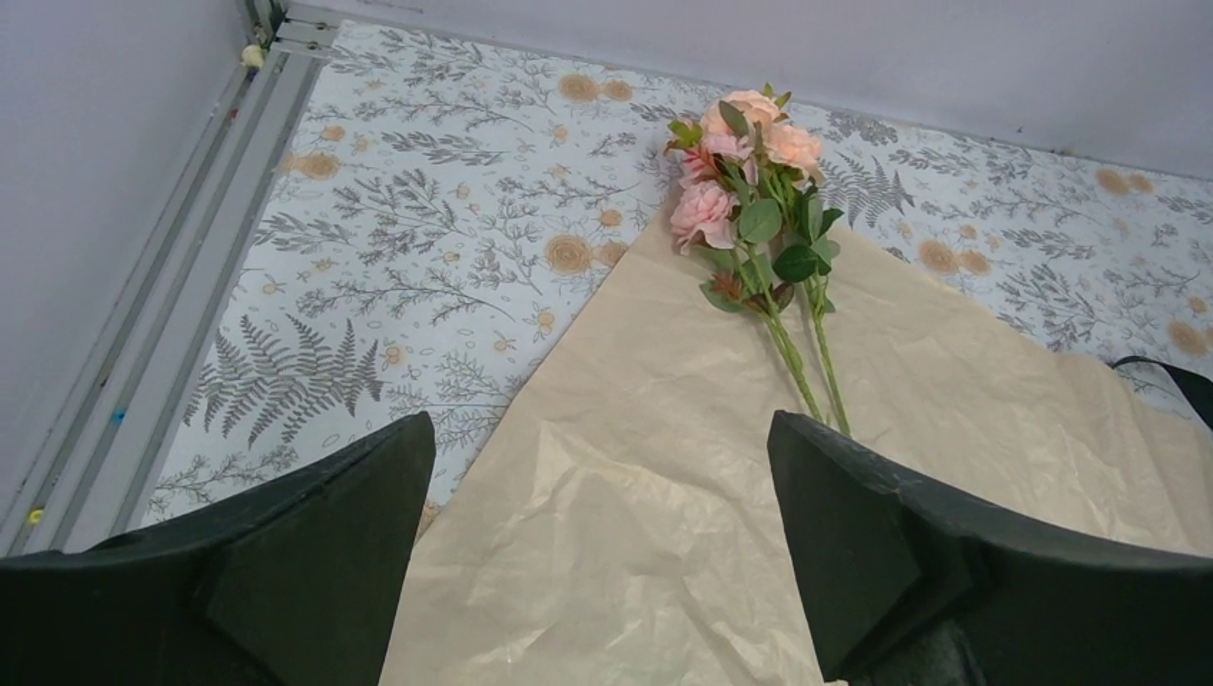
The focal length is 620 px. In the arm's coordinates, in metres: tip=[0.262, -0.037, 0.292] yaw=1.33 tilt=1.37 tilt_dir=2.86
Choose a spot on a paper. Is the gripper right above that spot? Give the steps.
Paper: at (600, 570)
Where the gripper would land: (530, 583)
Gap right in the picture ≈ 0.044 m
Gap up in the picture ≈ 0.008 m
Picture right, in the arm's axes = (cos(yaw), sin(yaw)) = (cos(1.33), sin(1.33)) = (0.238, 0.971)
Picture up, in the arm's axes = (-sin(yaw), cos(yaw)) = (-0.971, 0.238)
Move = gap right × picture right + gap up × picture up = 0.044 × (0.238, 0.971) + 0.008 × (-0.971, 0.238) = (0.003, 0.045) m
Target = tip + move = (0.262, -0.037) + (0.003, 0.045) = (0.265, 0.008) m
Distance to move = √(0.003² + 0.045²) = 0.045 m
Lined up (within 0.02 m)? 0.045 ≥ 0.02, so no
